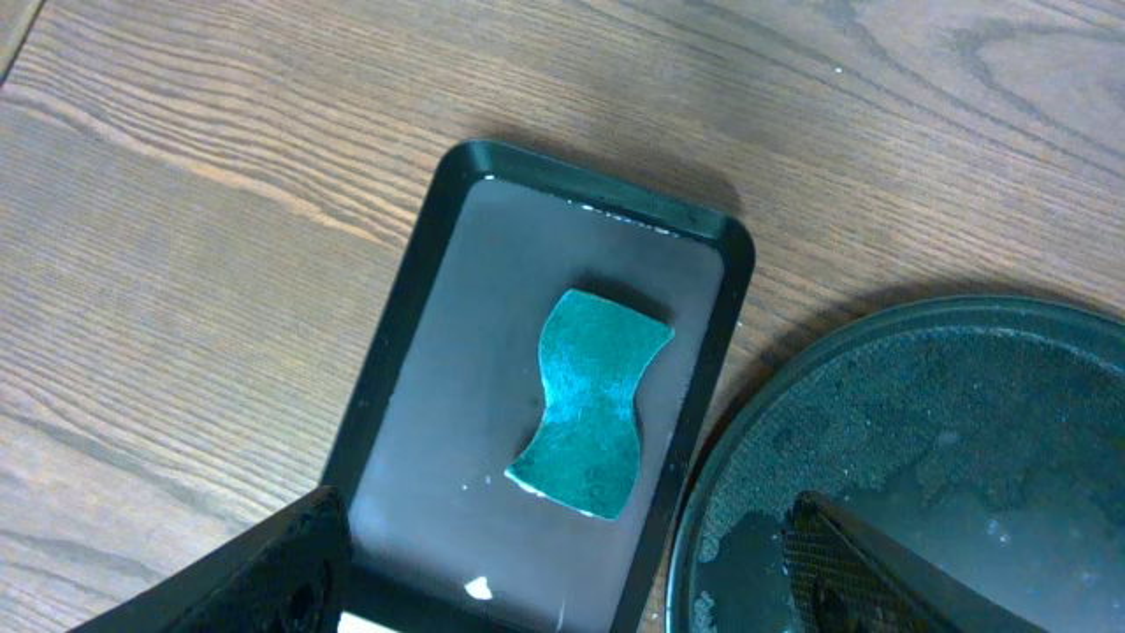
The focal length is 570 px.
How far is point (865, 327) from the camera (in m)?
0.336
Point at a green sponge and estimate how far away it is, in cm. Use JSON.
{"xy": [575, 466], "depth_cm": 31.3}
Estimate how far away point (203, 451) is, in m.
0.357
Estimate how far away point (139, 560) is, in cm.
35.1
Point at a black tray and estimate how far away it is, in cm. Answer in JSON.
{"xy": [533, 229], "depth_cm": 36.1}
